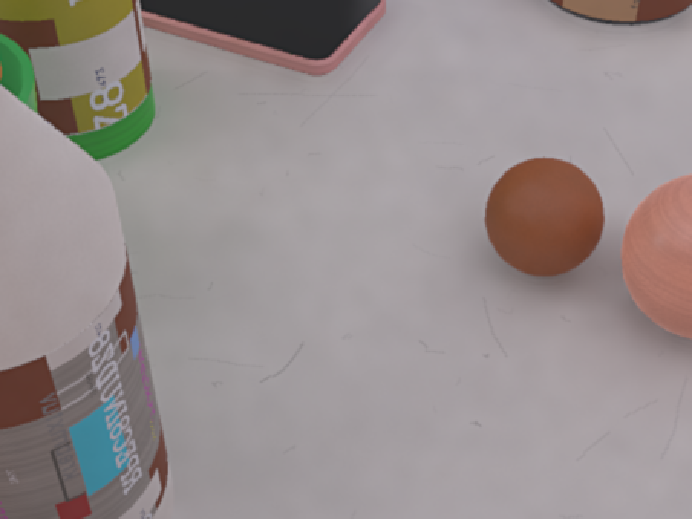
[INFO] estimated depth of the phone at [250, 5] (mm): 529
[INFO] point [443, 381] ↔ the phone at [250, 5] distance (mm): 235
[INFO] point [310, 26] distance from lens (mm): 515
[INFO] closer to viewer point [254, 509] vs point [60, 368]: point [60, 368]
[INFO] depth to point [345, 159] (mm): 459
[INFO] depth to point [254, 345] (mm): 388
[INFO] more distant: point [46, 282] or point [443, 381]: point [443, 381]
[INFO] range point [46, 282] to point [345, 159] (mm): 229
